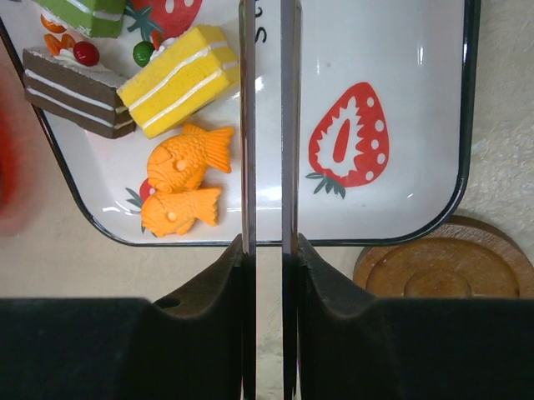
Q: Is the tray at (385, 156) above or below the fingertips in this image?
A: Above.
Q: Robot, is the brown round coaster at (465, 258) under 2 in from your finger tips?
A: No.
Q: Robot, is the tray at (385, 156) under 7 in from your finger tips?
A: Yes.
